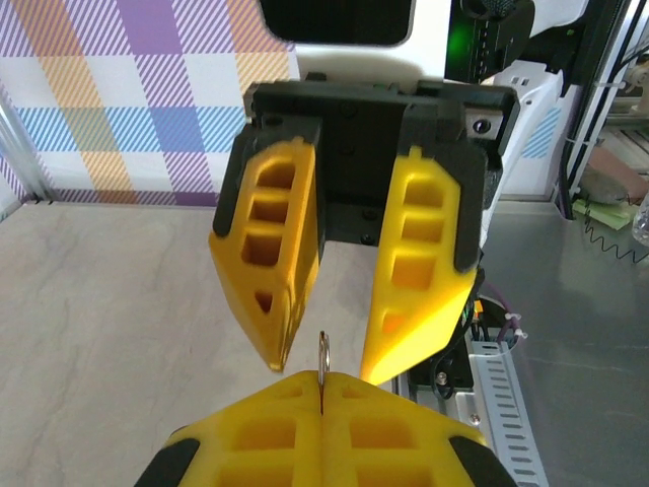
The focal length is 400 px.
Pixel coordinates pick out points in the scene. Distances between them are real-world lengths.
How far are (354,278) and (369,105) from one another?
46.5cm

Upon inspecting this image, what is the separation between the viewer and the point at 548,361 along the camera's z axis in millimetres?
460

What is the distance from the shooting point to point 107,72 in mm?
687

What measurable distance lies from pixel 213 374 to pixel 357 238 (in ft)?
1.188

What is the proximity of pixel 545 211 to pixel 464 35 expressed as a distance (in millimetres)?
577

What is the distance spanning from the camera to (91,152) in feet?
2.601

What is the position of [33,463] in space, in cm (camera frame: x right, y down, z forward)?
(-28.3, 21.7, 39.2)

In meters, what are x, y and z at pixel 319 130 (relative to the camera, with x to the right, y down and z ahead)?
(0.000, -0.036, 0.127)

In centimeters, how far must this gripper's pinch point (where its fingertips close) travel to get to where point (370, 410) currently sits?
2.3

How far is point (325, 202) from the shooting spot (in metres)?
0.157

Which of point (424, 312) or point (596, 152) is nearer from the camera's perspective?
point (424, 312)

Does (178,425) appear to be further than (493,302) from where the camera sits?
No

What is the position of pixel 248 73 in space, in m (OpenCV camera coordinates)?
(-0.117, -0.286, 0.662)

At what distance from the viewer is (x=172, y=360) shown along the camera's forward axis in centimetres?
48.1

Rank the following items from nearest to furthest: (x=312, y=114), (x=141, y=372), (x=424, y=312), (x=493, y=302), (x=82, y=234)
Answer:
(x=424, y=312) → (x=312, y=114) → (x=141, y=372) → (x=493, y=302) → (x=82, y=234)

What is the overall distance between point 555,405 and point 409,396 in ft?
0.499

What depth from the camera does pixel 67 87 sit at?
71.3cm

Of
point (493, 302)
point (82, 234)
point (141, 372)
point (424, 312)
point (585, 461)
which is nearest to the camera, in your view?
point (424, 312)

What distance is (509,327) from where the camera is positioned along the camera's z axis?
496 millimetres

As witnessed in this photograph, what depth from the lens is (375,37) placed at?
0.115m

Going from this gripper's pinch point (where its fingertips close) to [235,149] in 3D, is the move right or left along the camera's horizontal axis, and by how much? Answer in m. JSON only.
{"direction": "left", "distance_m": 0.026}

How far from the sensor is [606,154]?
78.5 cm

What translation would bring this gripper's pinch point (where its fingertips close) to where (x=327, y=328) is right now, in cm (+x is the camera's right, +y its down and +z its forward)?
(1.0, 7.2, 42.0)

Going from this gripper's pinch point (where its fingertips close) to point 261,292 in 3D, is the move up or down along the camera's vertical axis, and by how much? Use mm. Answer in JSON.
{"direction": "up", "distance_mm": 23}

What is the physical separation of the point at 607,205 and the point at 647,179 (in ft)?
0.612

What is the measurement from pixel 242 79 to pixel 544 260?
1.841ft

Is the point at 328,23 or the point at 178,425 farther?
the point at 178,425
